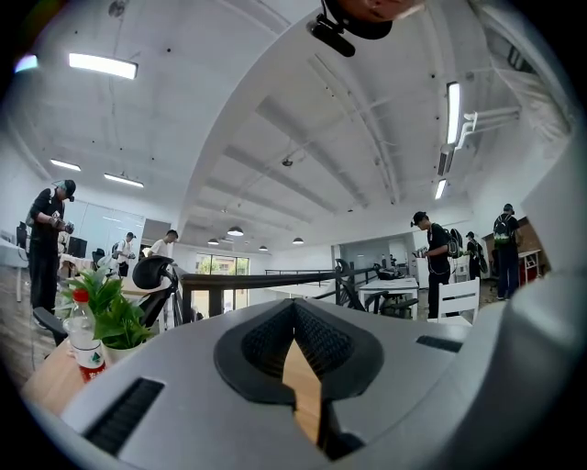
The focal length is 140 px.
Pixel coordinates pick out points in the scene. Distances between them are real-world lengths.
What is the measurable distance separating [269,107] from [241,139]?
0.967 metres

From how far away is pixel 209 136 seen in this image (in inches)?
38.42

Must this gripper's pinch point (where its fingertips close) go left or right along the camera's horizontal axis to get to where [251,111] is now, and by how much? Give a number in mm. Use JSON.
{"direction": "left", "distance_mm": 319}

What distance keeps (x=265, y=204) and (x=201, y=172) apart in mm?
3714

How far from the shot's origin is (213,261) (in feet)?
20.899

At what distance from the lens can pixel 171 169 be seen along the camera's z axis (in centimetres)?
298.9

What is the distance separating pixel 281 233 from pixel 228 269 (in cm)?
349.7

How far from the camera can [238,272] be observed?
7008 millimetres

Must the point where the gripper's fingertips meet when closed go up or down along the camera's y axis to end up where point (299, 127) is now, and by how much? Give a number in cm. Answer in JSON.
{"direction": "up", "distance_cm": 212.3}

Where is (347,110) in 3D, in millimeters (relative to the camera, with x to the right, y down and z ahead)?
(855, -1935, 1678)

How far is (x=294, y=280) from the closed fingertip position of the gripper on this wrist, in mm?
1021

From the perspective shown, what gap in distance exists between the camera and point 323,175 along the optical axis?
12.632 ft

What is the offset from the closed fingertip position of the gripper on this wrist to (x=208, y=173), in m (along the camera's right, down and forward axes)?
(-1.050, -0.786, 1.376)

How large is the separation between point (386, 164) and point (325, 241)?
417.2cm

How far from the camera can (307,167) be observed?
350.9 cm

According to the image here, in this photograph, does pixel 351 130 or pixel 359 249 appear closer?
pixel 351 130

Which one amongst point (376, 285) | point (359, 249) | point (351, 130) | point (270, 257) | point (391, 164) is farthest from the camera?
point (270, 257)

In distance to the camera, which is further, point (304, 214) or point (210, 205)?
point (304, 214)

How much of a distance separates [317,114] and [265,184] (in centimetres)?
257.7

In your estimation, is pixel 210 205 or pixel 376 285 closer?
pixel 376 285

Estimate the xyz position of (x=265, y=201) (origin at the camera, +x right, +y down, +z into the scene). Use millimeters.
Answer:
(-1038, -1199, 5115)

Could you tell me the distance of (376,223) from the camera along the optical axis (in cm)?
507.7

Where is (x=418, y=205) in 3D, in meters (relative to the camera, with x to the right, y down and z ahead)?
(4.712, -1.048, 4.091)

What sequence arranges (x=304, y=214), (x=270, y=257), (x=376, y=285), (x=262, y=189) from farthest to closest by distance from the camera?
(x=270, y=257) > (x=304, y=214) > (x=262, y=189) > (x=376, y=285)

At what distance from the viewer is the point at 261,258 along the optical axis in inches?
299.44

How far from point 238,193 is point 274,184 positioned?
4.317ft

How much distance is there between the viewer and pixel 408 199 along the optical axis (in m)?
4.392
